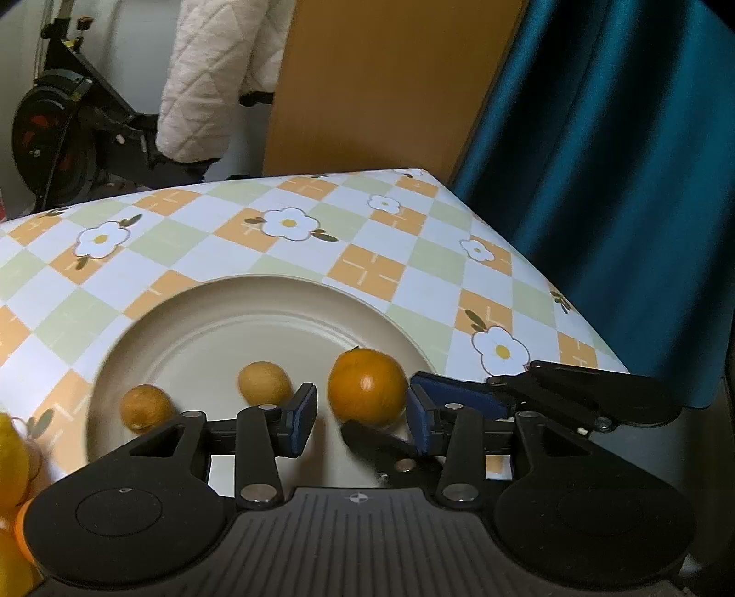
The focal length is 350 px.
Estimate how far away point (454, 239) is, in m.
0.37
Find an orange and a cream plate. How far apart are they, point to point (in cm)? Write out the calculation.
Orange: pixel (367, 387), depth ~ 15.8 cm
Cream plate: pixel (257, 316), depth ~ 21.8 cm
Difference in the image plane ~ 7.8 cm
Depth difference = 21.8 - 15.8 = 6.0 cm
Total distance = sqrt(difference in the image plane**2 + depth difference**2) = sqrt(7.8**2 + 6.0**2) = 9.8 cm
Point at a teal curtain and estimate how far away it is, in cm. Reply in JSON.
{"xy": [620, 160], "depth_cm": 33.3}
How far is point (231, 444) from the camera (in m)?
0.10
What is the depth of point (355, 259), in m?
0.30
